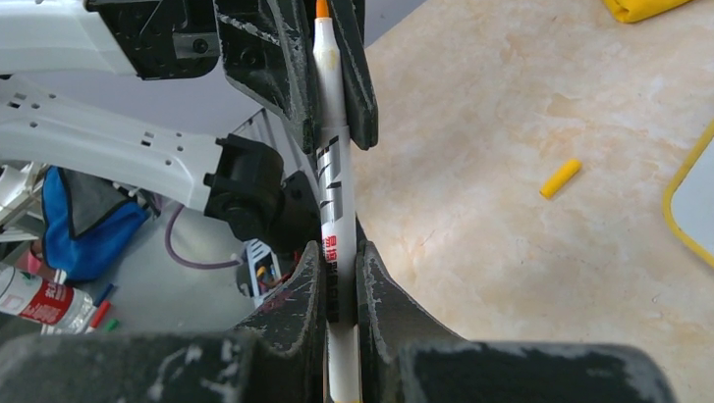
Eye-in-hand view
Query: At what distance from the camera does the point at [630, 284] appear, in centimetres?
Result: 31.2 centimetres
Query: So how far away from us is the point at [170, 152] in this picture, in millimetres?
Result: 406 millimetres
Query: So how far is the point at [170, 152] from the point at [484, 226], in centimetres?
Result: 30.8 centimetres
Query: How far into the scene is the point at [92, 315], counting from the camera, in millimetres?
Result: 672 millimetres
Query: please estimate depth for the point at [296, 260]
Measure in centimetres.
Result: 49.1 centimetres
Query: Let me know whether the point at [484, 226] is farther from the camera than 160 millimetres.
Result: yes
